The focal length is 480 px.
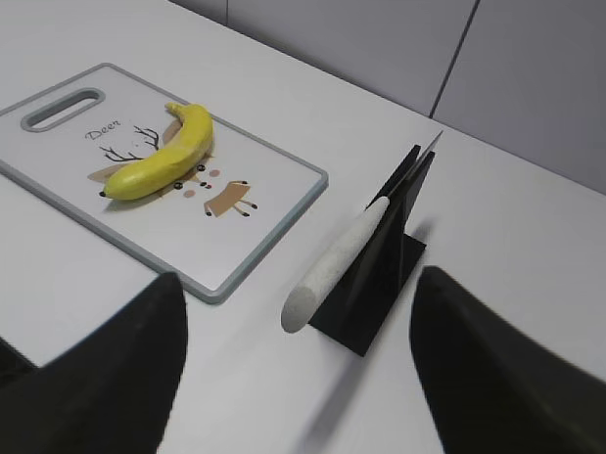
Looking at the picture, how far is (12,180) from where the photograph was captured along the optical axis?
20.20 inches

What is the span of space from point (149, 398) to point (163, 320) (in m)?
0.016

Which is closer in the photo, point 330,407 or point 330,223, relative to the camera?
point 330,407

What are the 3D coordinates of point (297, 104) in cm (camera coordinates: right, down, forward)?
(-0.8, -17.4, 67.4)

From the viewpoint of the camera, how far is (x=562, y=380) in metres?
0.075

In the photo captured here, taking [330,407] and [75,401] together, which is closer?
[75,401]

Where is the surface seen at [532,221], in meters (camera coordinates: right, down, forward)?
(0.273, -0.007, 0.574)

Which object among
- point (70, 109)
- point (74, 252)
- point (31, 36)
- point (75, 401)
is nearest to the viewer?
point (75, 401)

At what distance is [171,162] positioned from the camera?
51.3 cm

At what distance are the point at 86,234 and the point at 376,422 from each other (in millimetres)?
320

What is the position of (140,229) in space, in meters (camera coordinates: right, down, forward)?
(-0.162, 0.002, 0.483)

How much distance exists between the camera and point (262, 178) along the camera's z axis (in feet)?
1.823

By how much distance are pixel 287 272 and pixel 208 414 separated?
0.153 m

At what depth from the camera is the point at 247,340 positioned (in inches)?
16.66

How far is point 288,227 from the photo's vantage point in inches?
20.28

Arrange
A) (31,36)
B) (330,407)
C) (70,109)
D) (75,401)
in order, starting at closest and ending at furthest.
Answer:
1. (75,401)
2. (330,407)
3. (70,109)
4. (31,36)

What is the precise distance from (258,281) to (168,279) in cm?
35.8

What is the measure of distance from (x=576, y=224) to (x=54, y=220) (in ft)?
1.915

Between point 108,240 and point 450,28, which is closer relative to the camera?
point 108,240

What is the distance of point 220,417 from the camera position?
0.377 meters

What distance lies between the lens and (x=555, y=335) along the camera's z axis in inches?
18.44

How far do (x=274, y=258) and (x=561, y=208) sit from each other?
0.369m

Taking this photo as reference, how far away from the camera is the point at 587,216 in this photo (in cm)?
59.2
